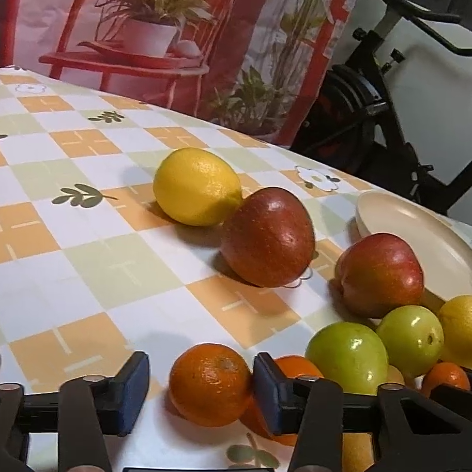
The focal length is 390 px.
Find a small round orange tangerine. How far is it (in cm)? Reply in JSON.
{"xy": [211, 379], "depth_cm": 15.2}
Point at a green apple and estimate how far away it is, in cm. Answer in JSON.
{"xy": [412, 337], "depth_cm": 20.4}
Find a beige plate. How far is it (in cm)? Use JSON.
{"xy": [452, 267], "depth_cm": 38.0}
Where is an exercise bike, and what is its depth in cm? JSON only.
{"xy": [337, 134], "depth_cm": 130.8}
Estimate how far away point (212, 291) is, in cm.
24.2
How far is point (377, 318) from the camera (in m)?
0.268
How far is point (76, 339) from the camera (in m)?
0.186
